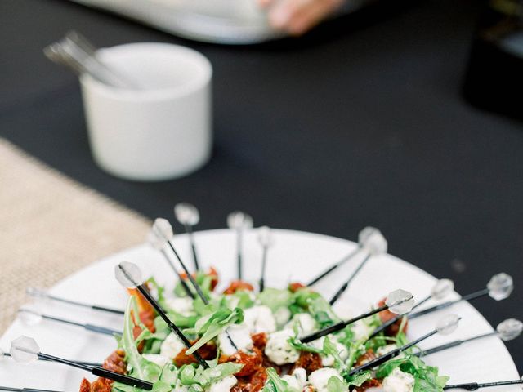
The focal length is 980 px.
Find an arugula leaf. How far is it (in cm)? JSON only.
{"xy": [207, 373], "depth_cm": 44.9}
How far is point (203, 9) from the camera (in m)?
0.885
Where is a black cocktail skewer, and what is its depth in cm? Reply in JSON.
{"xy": [167, 238], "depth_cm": 48.0}
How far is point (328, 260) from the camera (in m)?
0.549
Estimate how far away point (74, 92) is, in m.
0.815
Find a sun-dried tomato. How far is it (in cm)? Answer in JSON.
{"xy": [247, 362], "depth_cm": 46.0}
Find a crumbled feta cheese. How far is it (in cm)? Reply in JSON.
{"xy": [281, 348], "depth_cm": 47.3}
